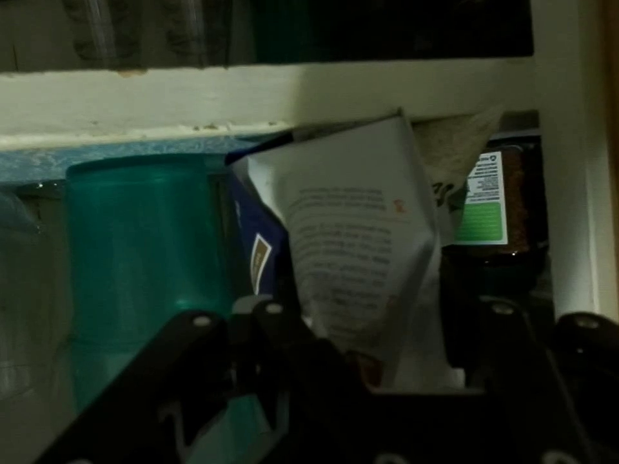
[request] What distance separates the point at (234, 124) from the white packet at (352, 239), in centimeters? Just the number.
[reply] 5.6
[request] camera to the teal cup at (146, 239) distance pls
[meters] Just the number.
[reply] 0.216
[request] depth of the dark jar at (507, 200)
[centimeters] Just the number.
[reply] 35.9
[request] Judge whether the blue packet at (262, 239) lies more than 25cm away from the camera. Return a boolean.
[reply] false
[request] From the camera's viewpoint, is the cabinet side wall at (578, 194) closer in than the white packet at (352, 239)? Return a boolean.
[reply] false
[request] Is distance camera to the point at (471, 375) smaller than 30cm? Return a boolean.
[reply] true
